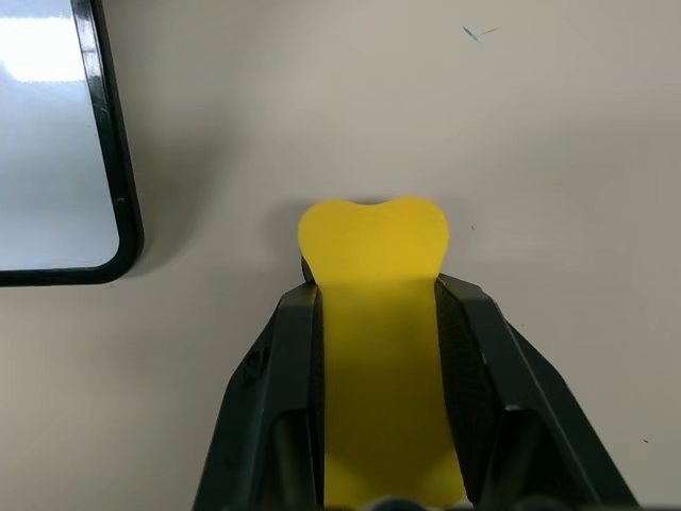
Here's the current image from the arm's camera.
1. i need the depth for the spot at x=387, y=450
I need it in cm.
8.5 cm.
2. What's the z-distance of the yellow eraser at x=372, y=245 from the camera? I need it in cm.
9.2 cm.
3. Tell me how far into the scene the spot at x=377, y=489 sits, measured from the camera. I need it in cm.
8.4 cm.
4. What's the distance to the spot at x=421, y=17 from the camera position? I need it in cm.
9.8 cm.
